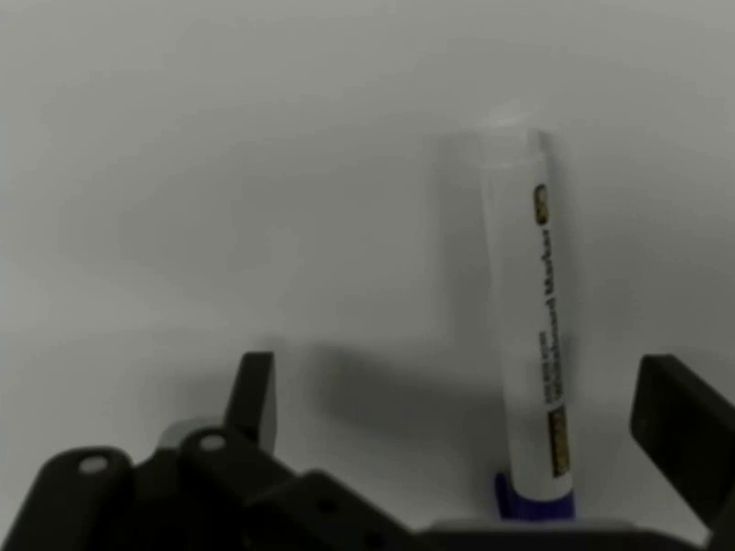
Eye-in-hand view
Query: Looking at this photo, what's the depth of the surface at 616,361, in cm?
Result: Approximately 18.2 cm
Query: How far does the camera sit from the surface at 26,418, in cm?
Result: Approximately 19.1 cm
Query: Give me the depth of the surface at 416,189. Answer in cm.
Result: Approximately 16.8 cm
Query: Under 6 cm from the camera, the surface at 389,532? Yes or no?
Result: No
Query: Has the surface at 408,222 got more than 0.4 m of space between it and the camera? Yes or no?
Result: No
